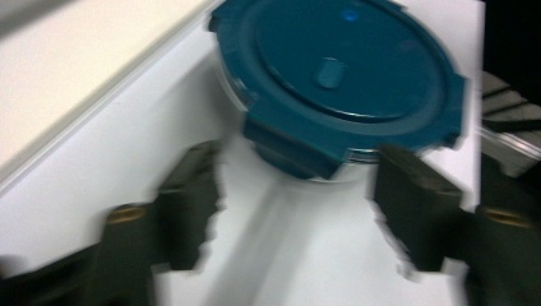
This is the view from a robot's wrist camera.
Relative to the camera, the spot at pixel (181, 147) is deeper than the container @ (345, 70) by 3.4 centimetres.
Out of the spot at pixel (68, 246) and the spot at pixel (78, 65), the one further from the camera is the spot at pixel (78, 65).
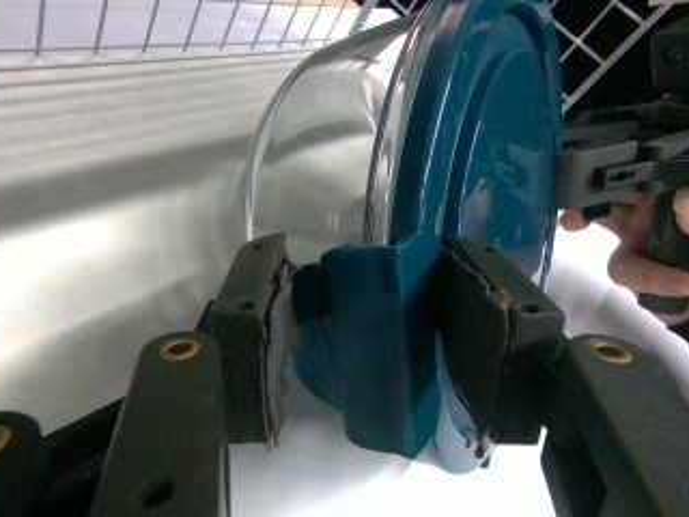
Relative to the camera, the spot at pixel (311, 401) is deeper than the spot at pixel (326, 278) by 7.8 centimetres.
Out of the spot at pixel (524, 85) and the spot at pixel (522, 416), the one further from the camera is the spot at pixel (524, 85).
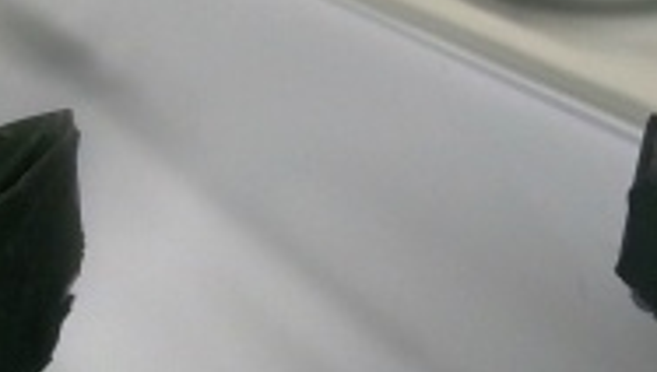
Out of the spot at pixel (47, 75) and the spot at pixel (124, 349), the one further from the camera is the spot at pixel (47, 75).
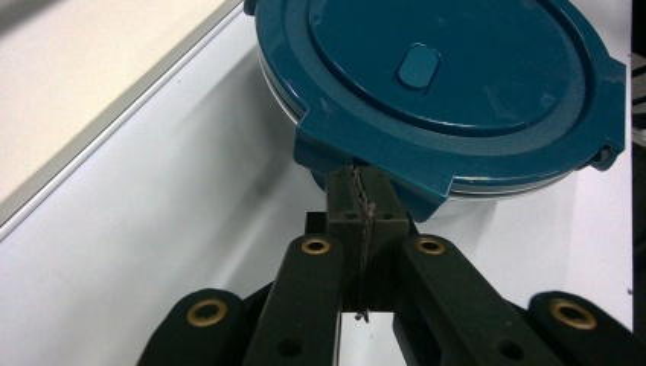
Out of the spot at pixel (34, 174) and the blue container lid @ (450, 84), the one further from the camera is the spot at pixel (34, 174).
